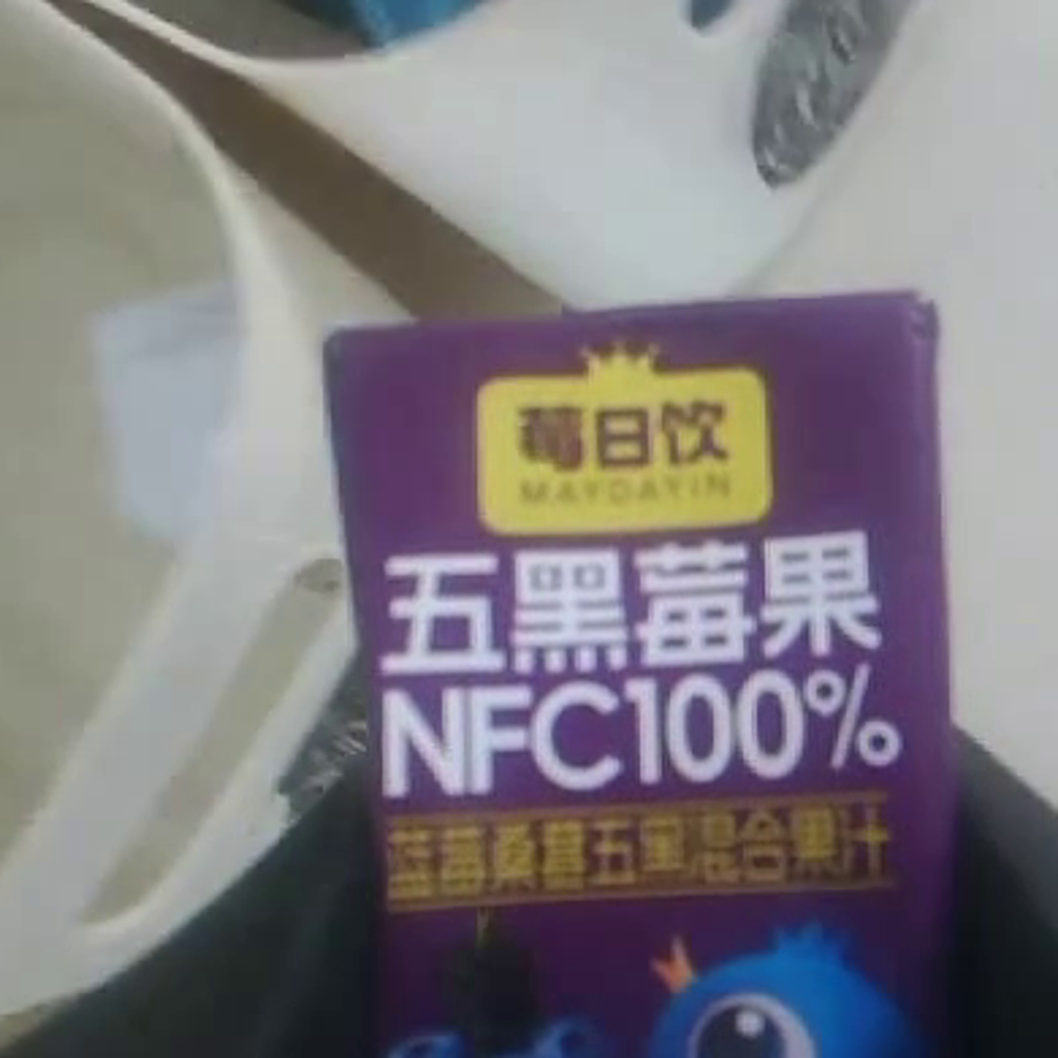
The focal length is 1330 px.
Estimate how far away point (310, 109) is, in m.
0.20
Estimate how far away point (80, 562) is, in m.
0.36
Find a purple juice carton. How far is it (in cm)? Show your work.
Pixel: (644, 549)
Endpoints: (379, 810), (954, 783)
Span in pixels = √((954 - 379)² + (810 - 783)²) = 576 px
Physical span ≈ 4.3 cm
Depth = focal length · physical span / span in pixels = 1330 · 4.3 / 576 = 9.9 cm
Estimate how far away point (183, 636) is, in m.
0.20
